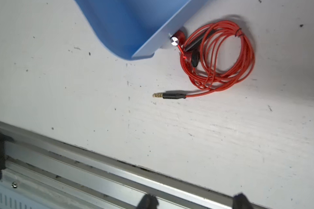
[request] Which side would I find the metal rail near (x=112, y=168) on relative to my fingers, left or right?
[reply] left
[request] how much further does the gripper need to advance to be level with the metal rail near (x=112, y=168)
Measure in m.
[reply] approximately 0.129 m
